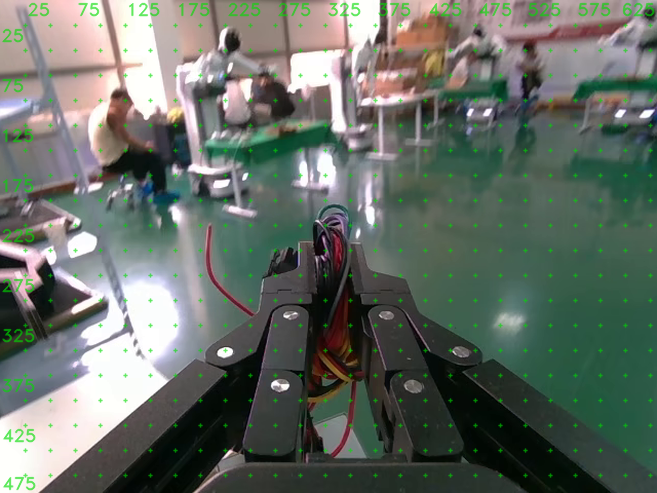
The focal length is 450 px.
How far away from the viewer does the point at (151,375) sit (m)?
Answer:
~0.99 metres.
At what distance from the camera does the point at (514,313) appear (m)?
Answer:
~2.41 metres.
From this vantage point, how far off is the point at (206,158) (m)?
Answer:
~4.71 metres.
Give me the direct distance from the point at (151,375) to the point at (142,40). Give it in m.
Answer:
~5.64 metres.
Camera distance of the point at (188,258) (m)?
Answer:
~3.36 metres.
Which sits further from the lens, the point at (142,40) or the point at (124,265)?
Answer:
The point at (142,40).
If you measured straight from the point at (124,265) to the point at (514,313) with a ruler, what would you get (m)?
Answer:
~2.72 metres.
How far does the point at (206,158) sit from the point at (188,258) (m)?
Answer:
~1.71 metres.
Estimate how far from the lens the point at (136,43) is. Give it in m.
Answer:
~5.42 metres.
